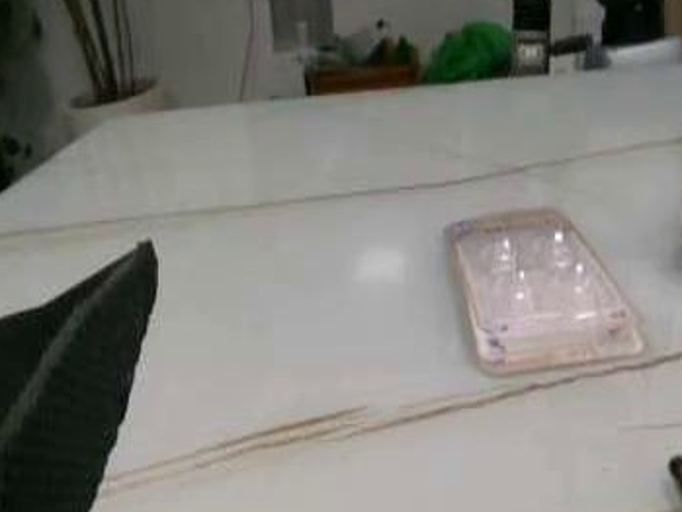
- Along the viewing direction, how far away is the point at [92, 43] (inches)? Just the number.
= 101.8
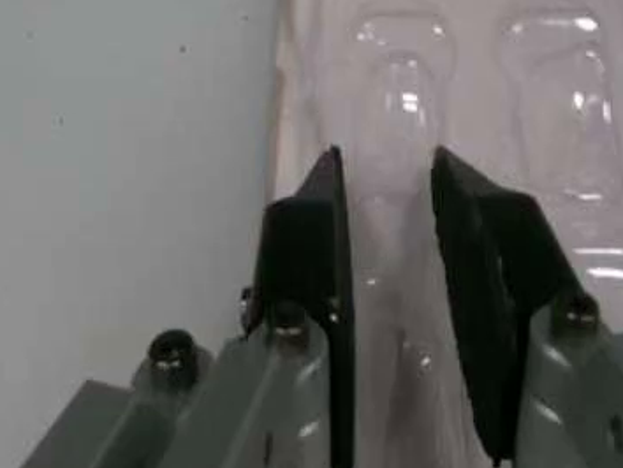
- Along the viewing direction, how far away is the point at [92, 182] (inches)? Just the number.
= 5.6
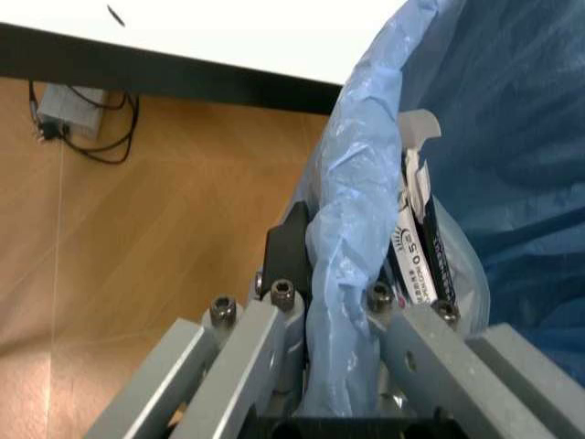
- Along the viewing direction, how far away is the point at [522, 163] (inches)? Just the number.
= 7.2
